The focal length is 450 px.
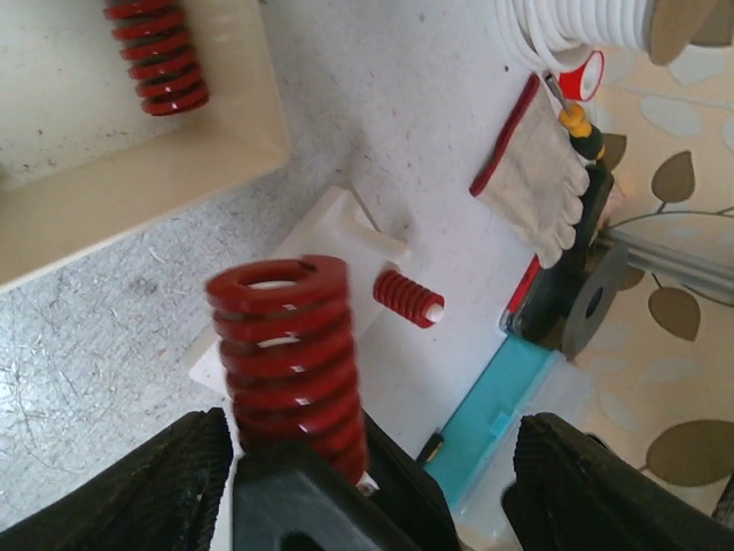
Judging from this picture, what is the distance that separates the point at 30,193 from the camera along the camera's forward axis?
0.184 m

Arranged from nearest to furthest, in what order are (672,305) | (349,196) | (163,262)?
1. (163,262)
2. (349,196)
3. (672,305)

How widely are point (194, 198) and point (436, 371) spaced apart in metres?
0.421

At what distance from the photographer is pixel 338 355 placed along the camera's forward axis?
87mm

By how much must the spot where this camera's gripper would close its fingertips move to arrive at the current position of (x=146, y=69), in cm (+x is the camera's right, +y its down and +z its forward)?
(-9.4, -12.0, 8.6)

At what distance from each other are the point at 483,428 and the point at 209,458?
1.884 feet

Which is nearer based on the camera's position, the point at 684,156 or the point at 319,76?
the point at 319,76

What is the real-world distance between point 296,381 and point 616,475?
5.4 cm

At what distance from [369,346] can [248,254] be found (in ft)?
0.567

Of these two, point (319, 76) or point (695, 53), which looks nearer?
point (319, 76)

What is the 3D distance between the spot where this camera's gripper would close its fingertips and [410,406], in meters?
0.454

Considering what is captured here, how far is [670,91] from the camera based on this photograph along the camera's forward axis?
528 mm

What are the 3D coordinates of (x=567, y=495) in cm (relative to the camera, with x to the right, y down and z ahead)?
(3.2, 3.5, 7.3)

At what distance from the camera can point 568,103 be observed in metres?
0.490

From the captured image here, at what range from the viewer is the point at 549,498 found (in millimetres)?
81

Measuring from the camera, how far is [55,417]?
24.2cm

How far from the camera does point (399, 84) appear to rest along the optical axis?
1.050ft

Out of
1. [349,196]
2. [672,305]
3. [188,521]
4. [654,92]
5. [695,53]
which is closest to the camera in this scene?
[188,521]

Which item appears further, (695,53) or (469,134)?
(695,53)

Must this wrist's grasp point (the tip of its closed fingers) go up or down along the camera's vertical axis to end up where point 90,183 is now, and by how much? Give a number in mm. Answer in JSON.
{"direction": "up", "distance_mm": 75}

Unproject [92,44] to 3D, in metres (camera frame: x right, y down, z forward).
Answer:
(-0.118, -0.099, 0.185)

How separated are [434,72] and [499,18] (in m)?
0.085

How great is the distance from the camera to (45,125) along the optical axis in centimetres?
18.6

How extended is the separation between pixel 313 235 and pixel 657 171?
57.3 cm

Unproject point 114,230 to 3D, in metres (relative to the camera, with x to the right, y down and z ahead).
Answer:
(-0.094, -0.018, 0.161)

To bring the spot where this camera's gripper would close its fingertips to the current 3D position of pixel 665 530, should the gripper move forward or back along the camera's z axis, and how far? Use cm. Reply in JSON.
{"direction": "back", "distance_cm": 4.4}

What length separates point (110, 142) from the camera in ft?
0.673
